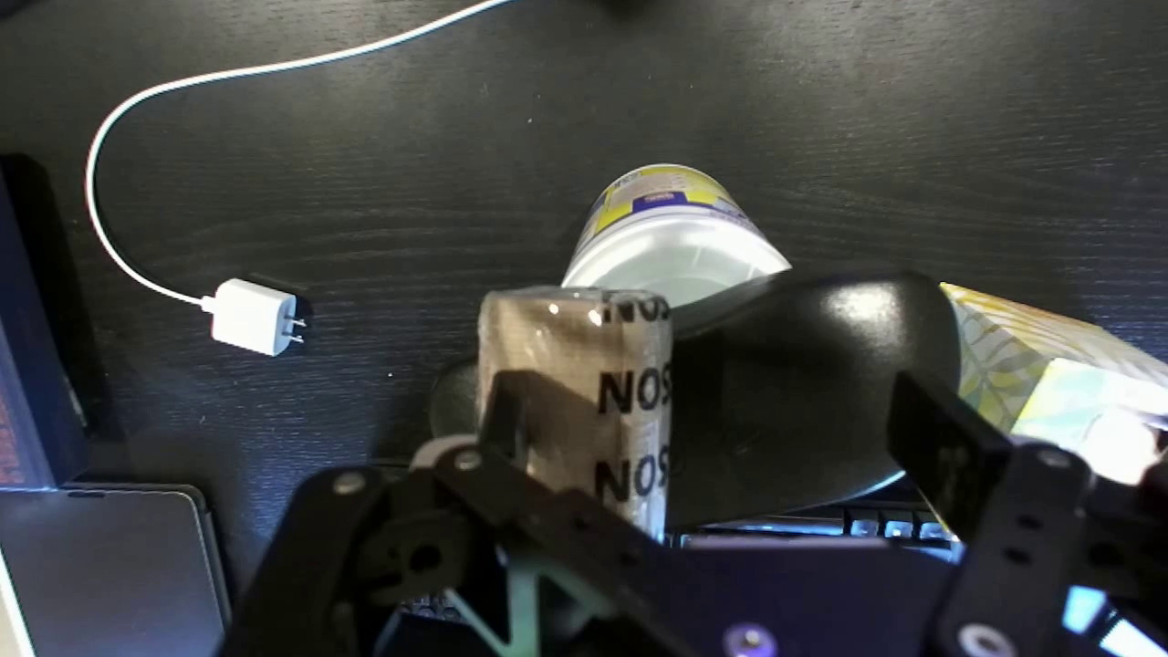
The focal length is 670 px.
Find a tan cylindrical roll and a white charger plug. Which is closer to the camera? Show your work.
Tan cylindrical roll: at (586, 336), depth ≈ 15.2 cm
White charger plug: at (253, 308), depth ≈ 45.4 cm
Depths: 15.2 < 45.4
Closer: tan cylindrical roll
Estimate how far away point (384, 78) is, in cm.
42.3
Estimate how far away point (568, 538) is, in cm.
8.9
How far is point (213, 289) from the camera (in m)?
0.480
